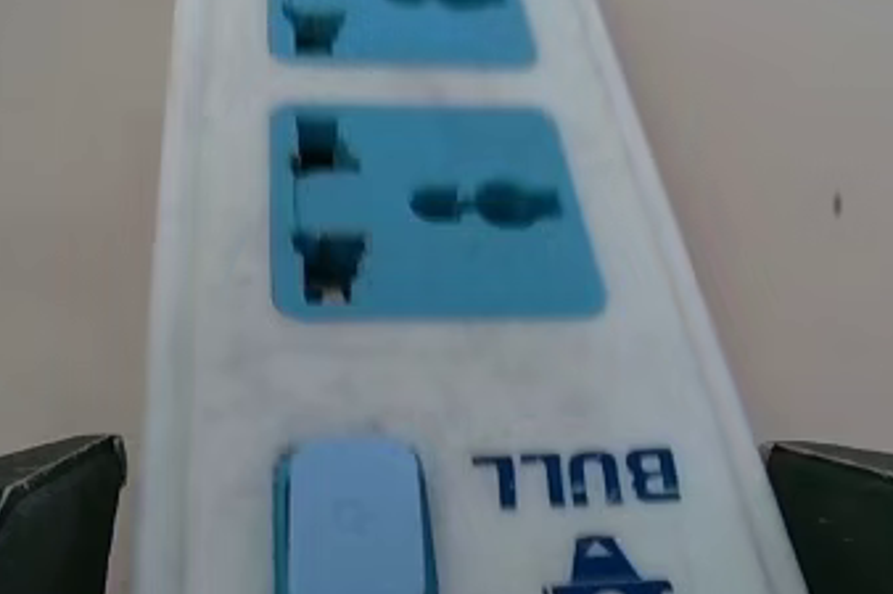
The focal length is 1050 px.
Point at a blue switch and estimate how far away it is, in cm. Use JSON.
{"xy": [357, 574], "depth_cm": 8.0}
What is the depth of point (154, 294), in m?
0.101
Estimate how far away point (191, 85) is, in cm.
12.0
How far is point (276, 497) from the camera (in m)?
0.086
